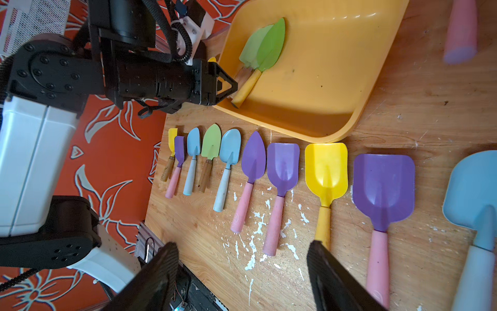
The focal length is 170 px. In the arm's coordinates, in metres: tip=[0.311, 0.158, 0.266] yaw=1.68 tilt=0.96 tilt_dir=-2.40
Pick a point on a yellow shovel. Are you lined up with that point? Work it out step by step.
Yellow shovel: pixel (327, 180)
Spot straight below the gripper: (346, 219)
Error right in the picture: about -0.021 m
Error up in the picture: about 0.058 m
Picture right, in the arm's axes = (cos(yaw), sin(yaw)) = (cos(1.68), sin(1.68)) = (-0.109, 0.994)
Picture up, in the arm's axes = (-sin(yaw), cos(yaw)) = (-0.994, -0.109)
Move = error right * picture right + error up * picture up = -0.021 * (-0.109, 0.994) + 0.058 * (-0.994, -0.109) = (-0.055, -0.027) m
Goal = tip + move = (0.311, 0.158) + (-0.055, -0.027) = (0.256, 0.131) m
Length of the move = sqrt((-0.055)^2 + (-0.027)^2) = 0.061 m
Lined up (within 0.02 m)? 0.061 >= 0.02, so no
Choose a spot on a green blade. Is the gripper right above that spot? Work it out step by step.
Green blade: pixel (271, 44)
Spot straight below the gripper: (346, 219)
Error right in the picture: about -0.105 m
Error up in the picture: about 0.362 m
Picture right, in the arm's axes = (cos(yaw), sin(yaw)) = (cos(1.68), sin(1.68)) = (-0.109, 0.994)
Picture up, in the arm's axes = (-sin(yaw), cos(yaw)) = (-0.994, -0.109)
Move = error right * picture right + error up * picture up = -0.105 * (-0.109, 0.994) + 0.362 * (-0.994, -0.109) = (-0.348, -0.144) m
Goal = tip + move = (0.311, 0.158) + (-0.348, -0.144) = (-0.037, 0.014) m
Length of the move = sqrt((-0.348)^2 + (-0.144)^2) = 0.377 m
Lined up (within 0.02 m)? 0.377 >= 0.02, so no
